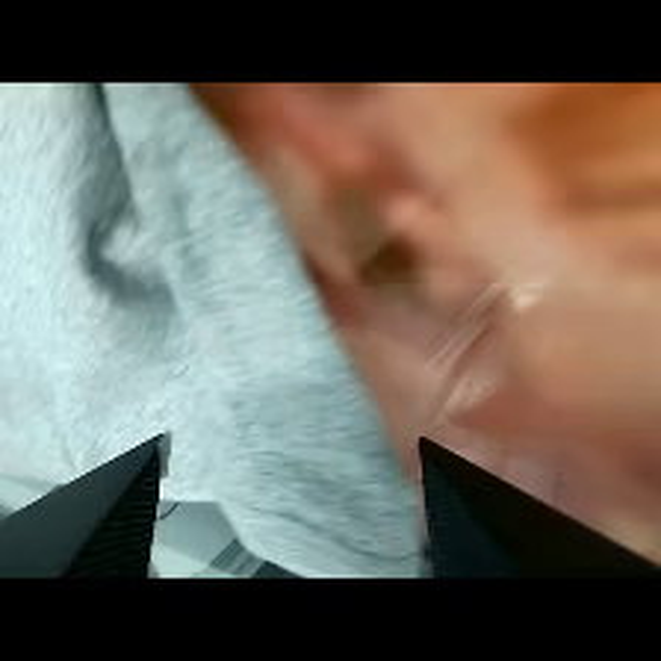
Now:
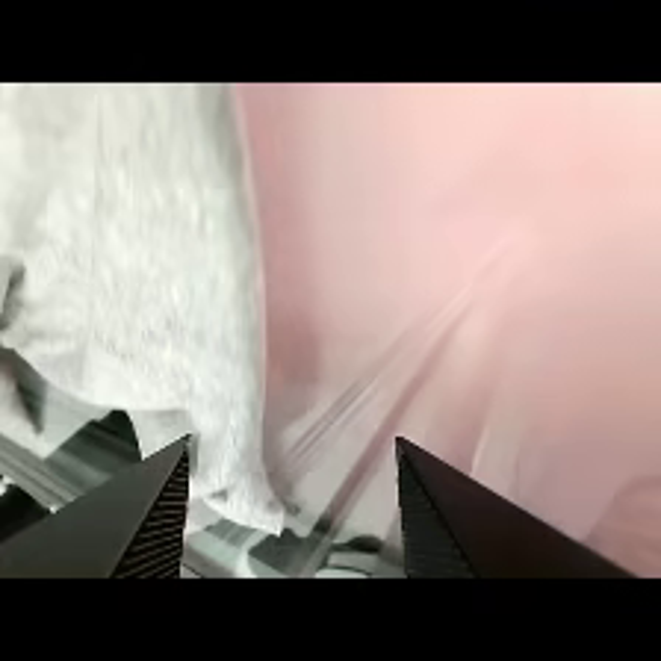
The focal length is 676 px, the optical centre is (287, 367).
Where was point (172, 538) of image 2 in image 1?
on the gripper
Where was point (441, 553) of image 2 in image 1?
on the gripper
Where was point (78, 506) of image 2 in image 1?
on the gripper
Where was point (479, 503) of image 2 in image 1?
on the gripper
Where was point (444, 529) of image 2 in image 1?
on the gripper
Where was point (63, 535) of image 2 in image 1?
on the gripper
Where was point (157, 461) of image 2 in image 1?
on the gripper
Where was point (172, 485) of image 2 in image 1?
on the gripper
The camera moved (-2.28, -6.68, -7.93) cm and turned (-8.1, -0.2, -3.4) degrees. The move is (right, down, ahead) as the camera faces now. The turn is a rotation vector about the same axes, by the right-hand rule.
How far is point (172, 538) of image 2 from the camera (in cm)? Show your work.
Match in image 1: it moves with the camera, so can't triangulate
Estimated depth ≈ 18.0 cm
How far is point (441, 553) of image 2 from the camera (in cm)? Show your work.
Match in image 1: it moves with the camera, so can't triangulate
Estimated depth ≈ 15.7 cm
